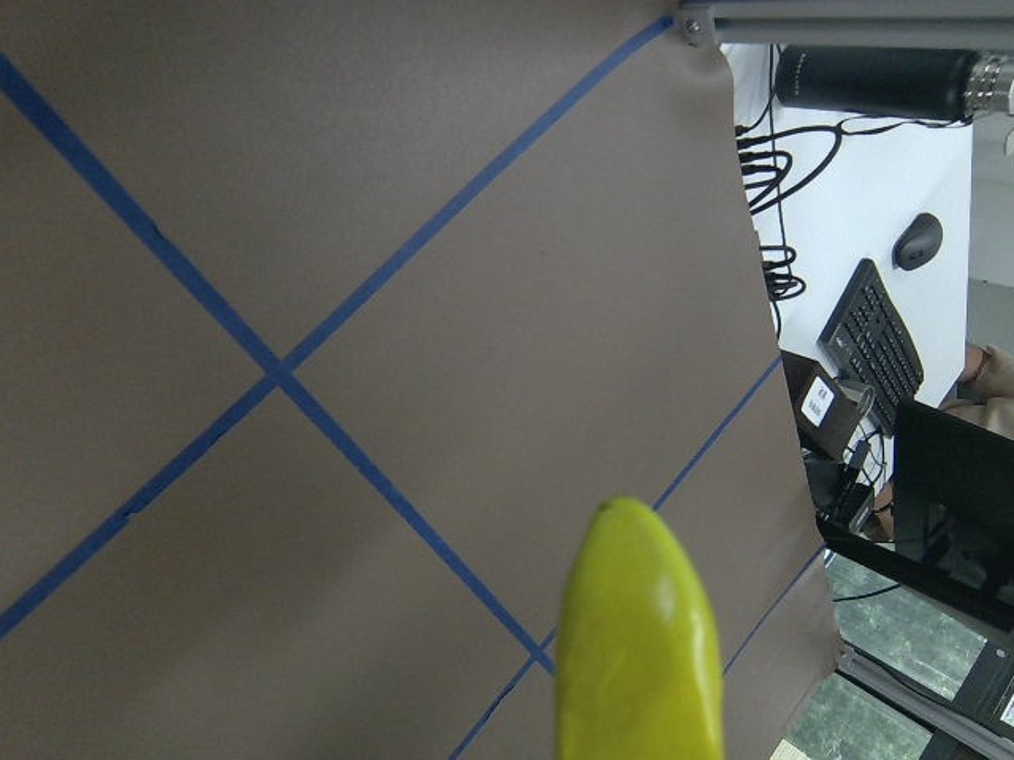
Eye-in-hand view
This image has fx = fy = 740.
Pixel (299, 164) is 0.000 m above the tabletop.
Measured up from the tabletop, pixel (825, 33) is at 0.106 m.
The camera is 0.361 m above the tabletop.
